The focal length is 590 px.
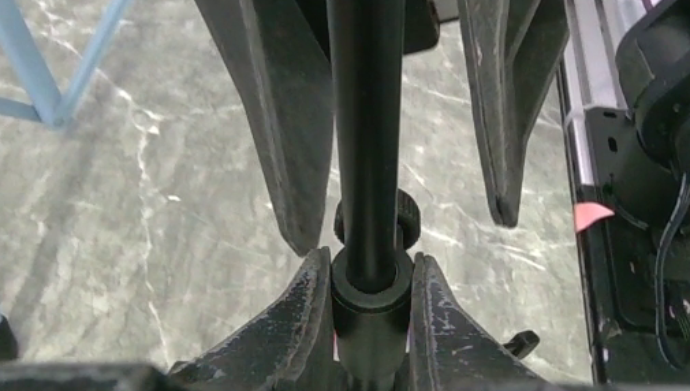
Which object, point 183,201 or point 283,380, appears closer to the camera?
point 283,380

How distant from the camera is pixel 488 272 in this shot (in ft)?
1.229

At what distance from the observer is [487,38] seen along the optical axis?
0.133 meters

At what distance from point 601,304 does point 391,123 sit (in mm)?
310

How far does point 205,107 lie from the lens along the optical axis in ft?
1.598

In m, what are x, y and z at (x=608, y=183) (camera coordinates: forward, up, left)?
(0.403, 0.008, -0.188)

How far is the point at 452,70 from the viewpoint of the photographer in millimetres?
515

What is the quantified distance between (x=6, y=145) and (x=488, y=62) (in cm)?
43.5

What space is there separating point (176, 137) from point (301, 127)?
32.0 cm

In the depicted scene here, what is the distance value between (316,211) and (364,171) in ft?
0.228

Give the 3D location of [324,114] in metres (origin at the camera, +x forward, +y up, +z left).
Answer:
(0.184, 0.025, 0.006)

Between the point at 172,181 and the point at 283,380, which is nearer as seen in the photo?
the point at 283,380

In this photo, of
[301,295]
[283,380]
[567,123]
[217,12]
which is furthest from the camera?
[567,123]

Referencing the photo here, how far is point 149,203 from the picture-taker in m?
0.421

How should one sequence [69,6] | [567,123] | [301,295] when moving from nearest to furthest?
[301,295] < [567,123] < [69,6]

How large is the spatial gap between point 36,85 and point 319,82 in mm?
300

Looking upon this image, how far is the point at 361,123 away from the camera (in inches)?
3.58

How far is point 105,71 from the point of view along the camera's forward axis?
0.519 meters

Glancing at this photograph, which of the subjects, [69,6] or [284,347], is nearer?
[284,347]

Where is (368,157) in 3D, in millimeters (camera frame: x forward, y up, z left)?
(96, 6, -4)

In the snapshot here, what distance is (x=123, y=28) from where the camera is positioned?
0.562m

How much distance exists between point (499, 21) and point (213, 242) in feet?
0.985

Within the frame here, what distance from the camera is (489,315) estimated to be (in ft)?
1.164
